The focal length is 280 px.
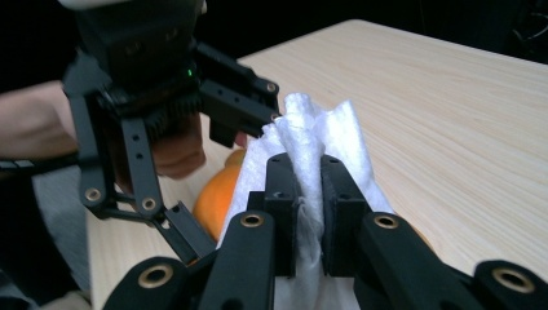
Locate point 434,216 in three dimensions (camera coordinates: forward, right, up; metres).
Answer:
(0.236, 0.137, -0.051)

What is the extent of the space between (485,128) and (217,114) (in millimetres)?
306

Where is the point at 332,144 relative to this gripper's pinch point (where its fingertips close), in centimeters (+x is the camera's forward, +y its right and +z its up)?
(2.0, 1.9, 1.4)

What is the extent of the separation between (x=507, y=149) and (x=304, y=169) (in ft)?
0.961

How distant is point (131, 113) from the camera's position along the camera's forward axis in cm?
13.7

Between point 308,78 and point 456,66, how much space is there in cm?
22.3

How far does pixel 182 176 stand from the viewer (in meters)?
0.203

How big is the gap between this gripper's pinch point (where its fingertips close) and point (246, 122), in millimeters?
63

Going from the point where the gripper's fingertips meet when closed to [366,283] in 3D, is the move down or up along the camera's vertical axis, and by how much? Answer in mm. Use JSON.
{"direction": "down", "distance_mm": 22}

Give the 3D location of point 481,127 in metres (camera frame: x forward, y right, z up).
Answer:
(0.311, 0.233, 0.032)

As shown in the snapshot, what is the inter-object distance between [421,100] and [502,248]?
21.6 cm

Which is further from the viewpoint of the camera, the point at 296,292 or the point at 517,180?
the point at 517,180

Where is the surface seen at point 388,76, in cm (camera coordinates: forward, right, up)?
(42.4, 17.5, 12.0)

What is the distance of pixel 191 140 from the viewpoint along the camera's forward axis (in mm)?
187

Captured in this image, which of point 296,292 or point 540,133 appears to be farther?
point 540,133

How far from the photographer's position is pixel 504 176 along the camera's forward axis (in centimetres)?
25.7

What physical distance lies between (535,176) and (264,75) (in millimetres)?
377

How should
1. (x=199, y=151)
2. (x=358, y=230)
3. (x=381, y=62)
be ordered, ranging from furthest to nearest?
(x=381, y=62) > (x=199, y=151) > (x=358, y=230)

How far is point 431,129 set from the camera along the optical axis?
1.049 ft

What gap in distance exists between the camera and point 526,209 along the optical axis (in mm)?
228

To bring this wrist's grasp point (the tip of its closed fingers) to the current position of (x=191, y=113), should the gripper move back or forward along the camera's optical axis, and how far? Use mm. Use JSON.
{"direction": "forward", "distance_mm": 48}

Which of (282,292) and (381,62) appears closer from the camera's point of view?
(282,292)

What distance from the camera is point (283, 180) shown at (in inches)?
3.30

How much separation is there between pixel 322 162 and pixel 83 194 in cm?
10.0

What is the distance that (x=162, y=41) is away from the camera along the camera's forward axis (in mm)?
135

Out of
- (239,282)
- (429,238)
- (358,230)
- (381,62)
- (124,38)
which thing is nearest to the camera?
(239,282)

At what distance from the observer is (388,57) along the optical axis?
474 millimetres
